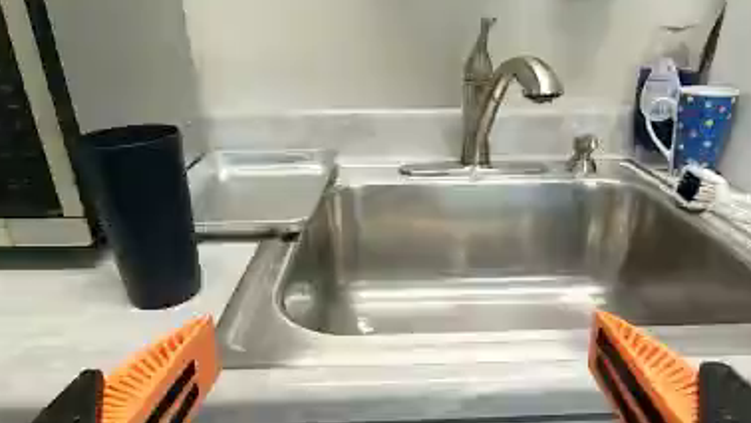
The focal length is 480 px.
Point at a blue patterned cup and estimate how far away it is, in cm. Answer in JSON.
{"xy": [702, 112], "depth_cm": 74.6}
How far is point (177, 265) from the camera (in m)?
0.467
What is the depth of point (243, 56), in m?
0.854
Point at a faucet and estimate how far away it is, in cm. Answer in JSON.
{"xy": [537, 80], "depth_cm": 59.6}
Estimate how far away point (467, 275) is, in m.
0.845
